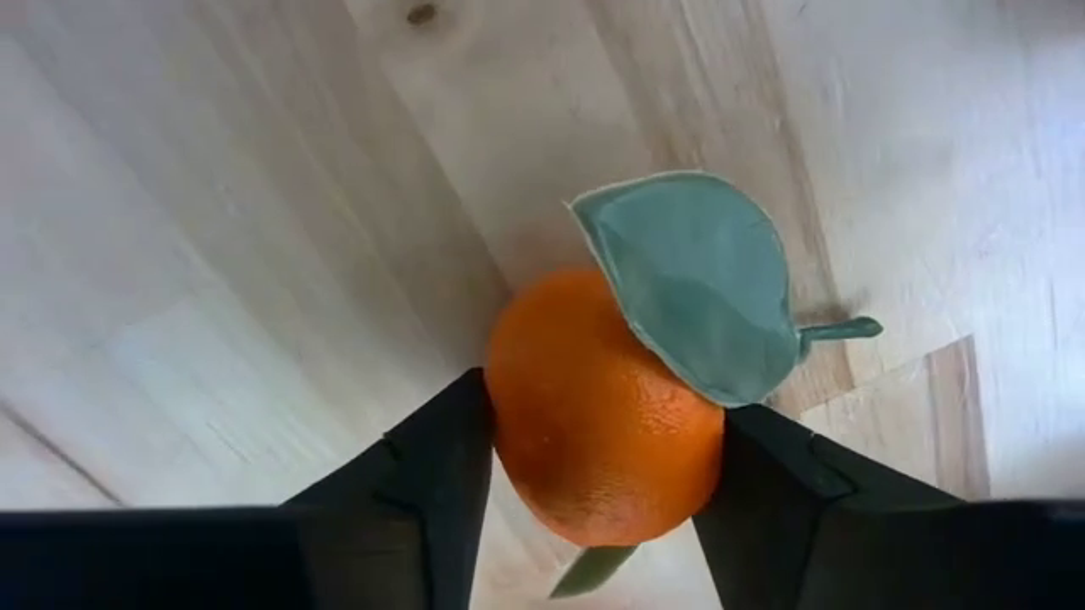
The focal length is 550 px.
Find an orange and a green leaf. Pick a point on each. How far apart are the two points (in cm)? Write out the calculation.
Orange: at (607, 443), depth ≈ 7.9 cm
Green leaf: at (684, 243), depth ≈ 7.8 cm
Gap across the image ≈ 3.0 cm
Depth gap = 7.9 − 7.8 = 0.1 cm
Straight-line distance = √(gap across the image² + depth gap²) = √(3.0² + 0.1²) = 3.0 cm
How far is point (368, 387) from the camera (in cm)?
11.1
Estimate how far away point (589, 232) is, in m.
0.077
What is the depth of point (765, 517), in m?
0.070
